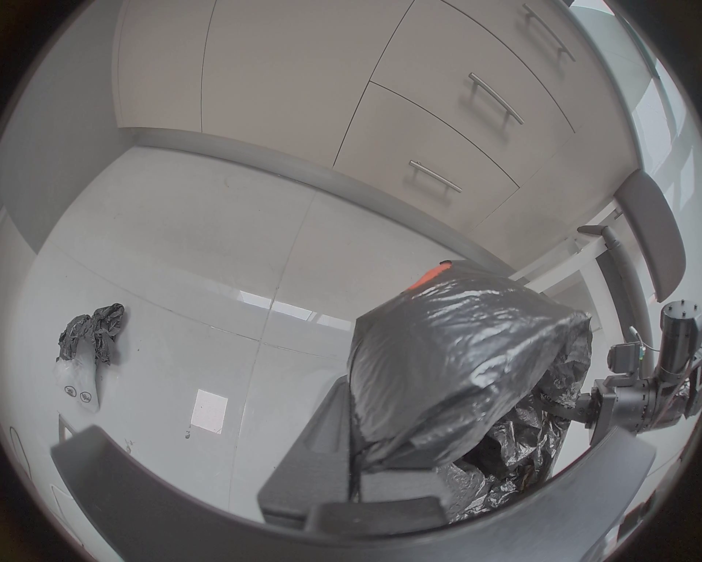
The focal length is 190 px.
(1) Which sits further from the lens, the surface at (336, 203) or the surface at (391, 126)?
Solution: The farther one is the surface at (336, 203).
(2) Looking at this photo, what's the depth of the surface at (269, 246)?
Solution: It's roughly 38.7 cm from the lens.
(3) Judging by depth only, is the surface at (225, 284) nearer to the viewer than the surface at (214, 379)?
Solution: no
(4) Looking at this photo, is the surface at (216, 310) or the surface at (327, 179) farther from where the picture was taken?
Solution: I think the surface at (327, 179).
(5) How far do you reckon the surface at (216, 310) is from the surface at (336, 203)?
Solution: It comes to 42.5 cm.
(6) How far would I have to move to get from the surface at (327, 179) to the surface at (214, 379) in a straight line?
Solution: Around 53.3 cm, point to point.
